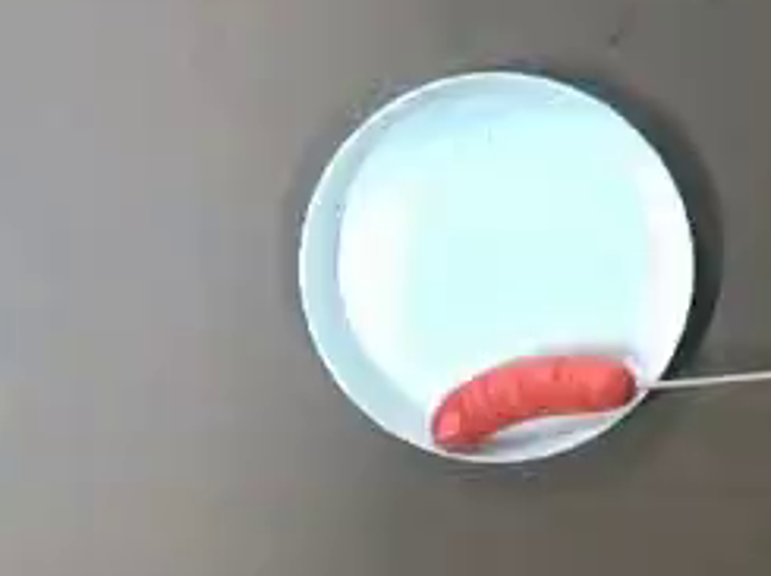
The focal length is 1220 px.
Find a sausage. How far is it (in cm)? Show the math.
Pixel: (514, 391)
Opposite edges: (432, 421), (627, 368)
Size in pixels = sqrt((627 - 432)^2 + (421 - 368)^2) = 202 px
True size ≈ 9.4 cm
Distance from the camera = focal length * true size / size in pixels = 1220 * 9.4 / 202 = 56.8 cm
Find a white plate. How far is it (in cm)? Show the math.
Pixel: (498, 218)
Opposite edges: (306, 311), (675, 186)
Size in pixels = sqrt((675 - 306)^2 + (311 - 186)^2) = 390 px
True size ≈ 18.4 cm
Distance from the camera = focal length * true size / size in pixels = 1220 * 18.4 / 390 = 57.6 cm
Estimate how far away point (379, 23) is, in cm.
57.3
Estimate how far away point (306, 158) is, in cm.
58.5
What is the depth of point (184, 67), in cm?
58.0
